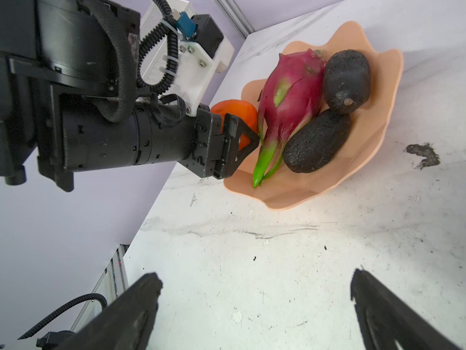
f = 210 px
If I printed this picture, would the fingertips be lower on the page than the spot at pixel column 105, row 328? no
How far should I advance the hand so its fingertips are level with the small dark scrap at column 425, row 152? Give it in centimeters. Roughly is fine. 13 cm
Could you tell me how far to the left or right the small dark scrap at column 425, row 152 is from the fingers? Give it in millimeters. 175 mm to the right
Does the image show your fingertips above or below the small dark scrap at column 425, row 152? below
